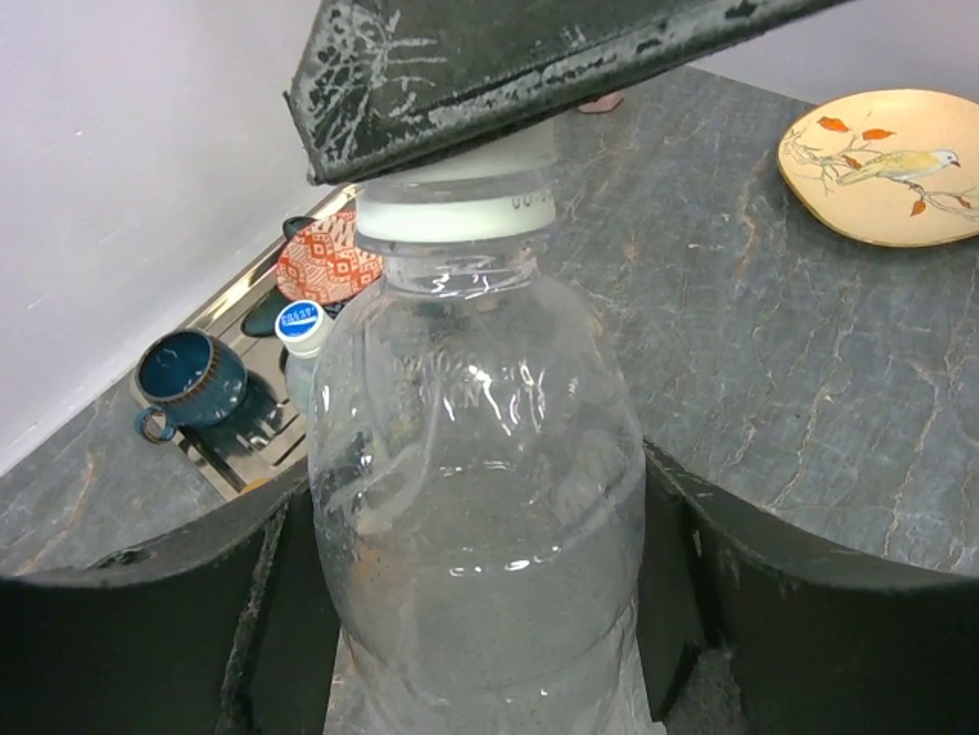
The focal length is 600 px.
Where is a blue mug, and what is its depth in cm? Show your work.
Pixel: (202, 386)
Opposite edges: (169, 334), (201, 426)
Apparent span = √((201 - 169)² + (426 - 334)²) = 97 px
Physical span ≈ 9.1 cm
Depth = focal length · physical span / apparent span = 600 · 9.1 / 97 = 56.3 cm
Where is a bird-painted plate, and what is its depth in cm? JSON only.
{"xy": [881, 164], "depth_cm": 55.6}
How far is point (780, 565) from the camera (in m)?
0.070
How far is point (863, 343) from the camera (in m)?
0.477
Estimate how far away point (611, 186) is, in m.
0.626
